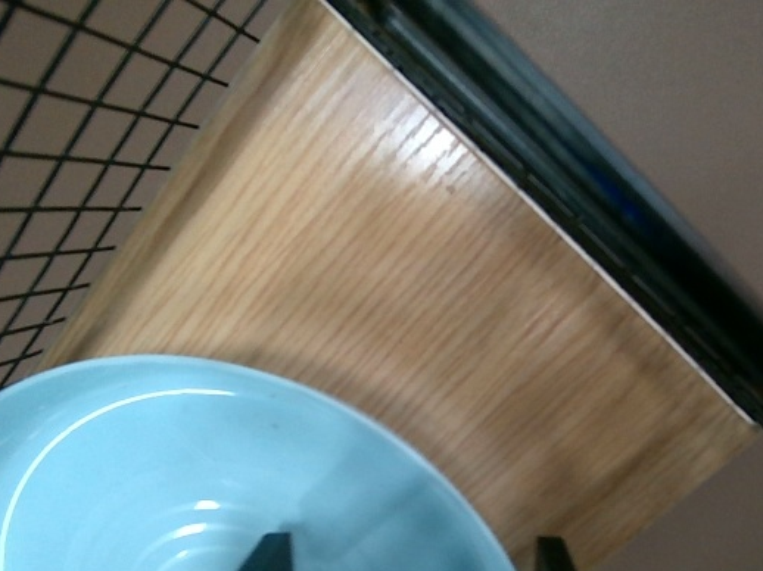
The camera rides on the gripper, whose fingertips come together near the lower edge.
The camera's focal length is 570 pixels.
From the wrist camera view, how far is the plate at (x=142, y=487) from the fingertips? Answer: Around 79 millimetres to the plate at (x=142, y=487).
